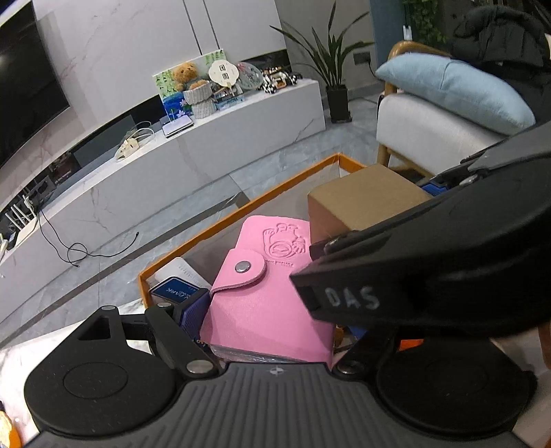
**How far is the spot at pixel (338, 22) from me, looking through this camera? Tell me briefly.**
117 cm, roughly.

**How far is the spot at pixel (302, 236) from me, looking through this camera? Tell me briefly.**
16 cm, roughly.

**How far is the spot at pixel (267, 294) from me, looking through this camera? Tell me briefly.**
13 cm, roughly.

**How far is the spot at pixel (300, 322) from me, looking through this camera? Tell me briefly.**
12 cm, roughly.

**How far is the spot at pixel (95, 159) from me, looking through this camera? Tell me briefly.**
108 cm, roughly.

**How far is the spot at pixel (348, 360) from me, looking through this camera? Tell me briefly.**
6 cm, roughly.

